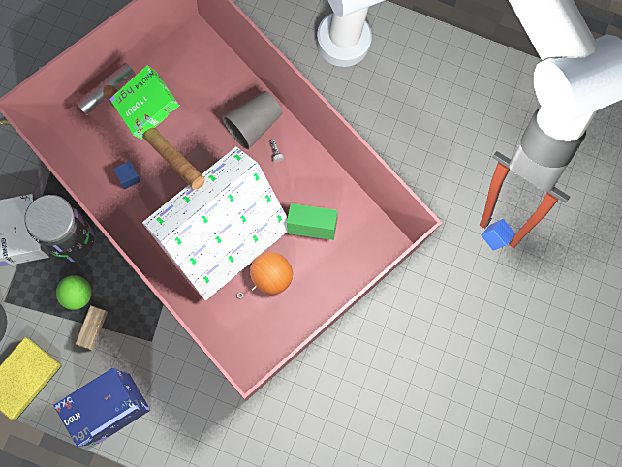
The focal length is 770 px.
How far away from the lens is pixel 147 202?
1.330 m

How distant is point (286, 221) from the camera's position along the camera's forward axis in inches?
50.62

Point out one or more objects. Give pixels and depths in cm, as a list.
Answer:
- jar [59,228]: 115.6 cm
- block [127,174]: 130.7 cm
- box [143,102]: 122.0 cm

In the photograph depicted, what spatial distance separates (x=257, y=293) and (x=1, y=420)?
2.973 feet

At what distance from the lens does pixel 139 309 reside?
1286 millimetres

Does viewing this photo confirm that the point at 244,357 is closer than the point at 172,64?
Yes

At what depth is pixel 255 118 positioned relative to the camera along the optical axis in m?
1.309

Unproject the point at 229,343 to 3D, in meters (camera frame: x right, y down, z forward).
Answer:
(-0.137, 0.185, 1.283)

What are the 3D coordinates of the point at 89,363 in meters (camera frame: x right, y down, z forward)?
(-0.367, 0.216, 1.262)

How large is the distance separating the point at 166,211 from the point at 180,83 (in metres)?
0.315

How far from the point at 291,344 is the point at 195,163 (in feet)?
1.185

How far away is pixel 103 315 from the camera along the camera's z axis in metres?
1.257

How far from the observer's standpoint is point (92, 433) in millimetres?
1085

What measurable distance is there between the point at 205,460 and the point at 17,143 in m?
0.641

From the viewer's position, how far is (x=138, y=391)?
1229 mm

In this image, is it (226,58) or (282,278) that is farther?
(226,58)

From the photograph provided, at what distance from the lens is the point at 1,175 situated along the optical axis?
132.6 cm
